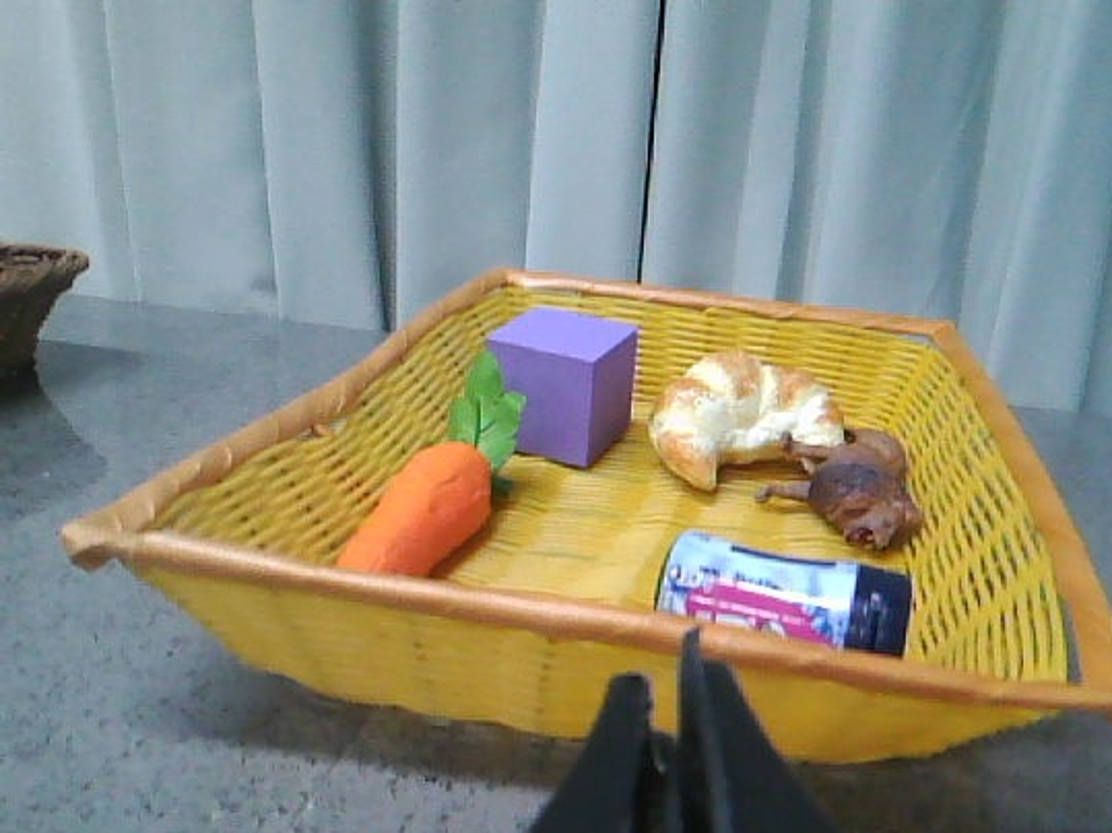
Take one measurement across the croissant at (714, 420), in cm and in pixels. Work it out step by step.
Real size ~ 9.3 cm
Edges: (652, 443), (819, 383)
Apparent size = sqrt((819 - 652)**2 + (443 - 383)**2) = 177 px
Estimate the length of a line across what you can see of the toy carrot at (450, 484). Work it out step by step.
Real size ~ 3.9 cm
Edges: (412, 457), (489, 513)
Apparent size = sqrt((489 - 412)**2 + (513 - 457)**2) = 95 px
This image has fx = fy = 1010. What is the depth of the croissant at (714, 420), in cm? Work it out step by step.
Distance from the camera = focal length * real size / apparent size = 1010 * 9.3 / 177 = 53.1 cm
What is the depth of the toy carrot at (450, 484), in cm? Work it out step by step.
Distance from the camera = focal length * real size / apparent size = 1010 * 3.9 / 95 = 41.5 cm
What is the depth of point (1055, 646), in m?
0.295
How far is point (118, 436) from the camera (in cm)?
53.7
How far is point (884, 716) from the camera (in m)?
0.279
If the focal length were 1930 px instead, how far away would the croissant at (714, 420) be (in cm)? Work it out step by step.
Distance from the camera = focal length * real size / apparent size = 1930 * 9.3 / 177 = 101.4 cm
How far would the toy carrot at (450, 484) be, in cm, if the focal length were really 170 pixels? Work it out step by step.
Distance from the camera = focal length * real size / apparent size = 170 * 3.9 / 95 = 7.0 cm
